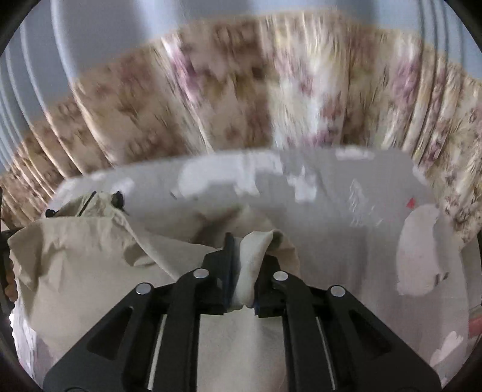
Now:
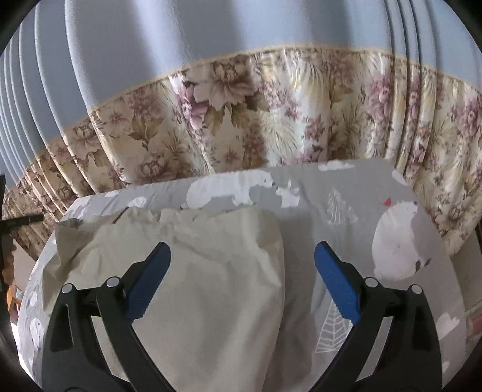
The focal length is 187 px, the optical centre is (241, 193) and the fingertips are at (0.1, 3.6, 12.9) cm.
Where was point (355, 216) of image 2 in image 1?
[379, 218]
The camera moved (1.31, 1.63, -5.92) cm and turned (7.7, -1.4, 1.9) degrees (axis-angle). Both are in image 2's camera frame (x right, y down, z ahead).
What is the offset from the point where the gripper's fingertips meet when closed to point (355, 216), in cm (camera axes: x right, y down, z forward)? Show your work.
Match in image 1: (379, 218)
Lens distortion: too large to triangulate
Depth: about 24.0 cm
Right of the camera: about 17.1 cm
Down from the camera: about 3.6 cm
From the fingertips = (right, down, depth) - fingertips = (17.1, 3.6, 24.0) - (0.1, 3.6, 12.9) = (17.0, 0.0, 11.1) cm
If I closed now, would that point be between the fingertips? no
